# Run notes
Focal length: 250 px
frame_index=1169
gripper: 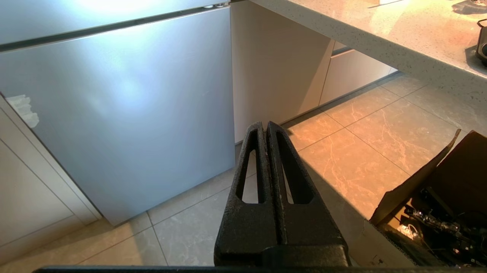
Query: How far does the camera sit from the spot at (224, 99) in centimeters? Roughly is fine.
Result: 95 centimetres
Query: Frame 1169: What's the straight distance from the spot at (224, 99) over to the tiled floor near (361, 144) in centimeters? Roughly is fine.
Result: 88 centimetres
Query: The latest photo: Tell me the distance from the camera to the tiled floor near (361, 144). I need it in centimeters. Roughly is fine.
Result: 139 centimetres
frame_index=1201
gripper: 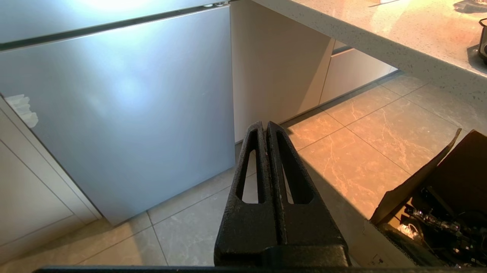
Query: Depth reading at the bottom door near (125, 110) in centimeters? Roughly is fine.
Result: 75 centimetres
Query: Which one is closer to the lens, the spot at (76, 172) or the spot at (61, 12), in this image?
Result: The spot at (61, 12)
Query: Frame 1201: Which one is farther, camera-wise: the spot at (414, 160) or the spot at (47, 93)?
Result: The spot at (414, 160)
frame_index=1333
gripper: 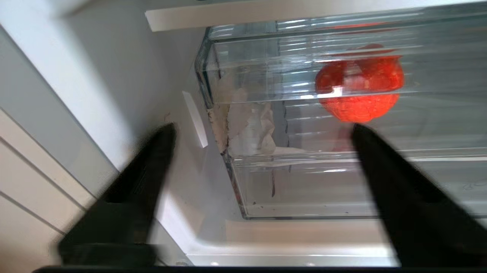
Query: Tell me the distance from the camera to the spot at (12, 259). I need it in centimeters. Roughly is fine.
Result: 27 centimetres
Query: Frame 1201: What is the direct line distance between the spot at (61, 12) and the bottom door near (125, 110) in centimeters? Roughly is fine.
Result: 29 centimetres
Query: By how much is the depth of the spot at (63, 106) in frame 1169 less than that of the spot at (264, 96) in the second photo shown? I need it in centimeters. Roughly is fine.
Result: 52 centimetres
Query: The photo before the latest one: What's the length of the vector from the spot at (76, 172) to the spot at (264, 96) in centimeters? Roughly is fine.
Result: 79 centimetres
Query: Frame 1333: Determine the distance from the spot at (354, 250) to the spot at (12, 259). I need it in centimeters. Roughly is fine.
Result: 34 centimetres
